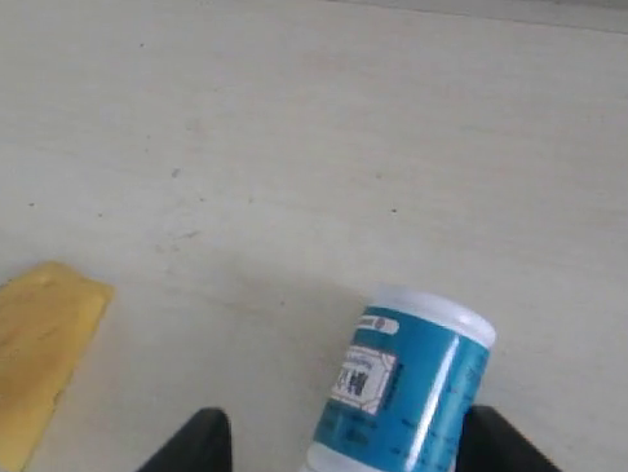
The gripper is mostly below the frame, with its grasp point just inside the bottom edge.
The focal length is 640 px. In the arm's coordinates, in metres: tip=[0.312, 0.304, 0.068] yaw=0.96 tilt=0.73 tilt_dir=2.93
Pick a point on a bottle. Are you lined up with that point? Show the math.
Bottle: at (406, 402)
Spot straight below the gripper: (384, 456)
Gap right in the picture: about 0.005 m
Gap up in the picture: about 0.012 m
Picture right, in the arm's axes = (cos(yaw), sin(yaw)) = (cos(0.96), sin(0.96)) = (0.574, 0.819)
Picture up, in the arm's axes = (-sin(yaw), cos(yaw)) = (-0.819, 0.574)
Move = gap right * picture right + gap up * picture up = 0.005 * (0.574, 0.819) + 0.012 * (-0.819, 0.574) = (-0.007, 0.011) m
Target = tip + move = (0.312, 0.304) + (-0.007, 0.011) = (0.305, 0.315) m
Length of the move = sqrt((-0.007)^2 + 0.011^2) = 0.013 m
Lined up (within 0.02 m)? 0.013 < 0.02, so yes
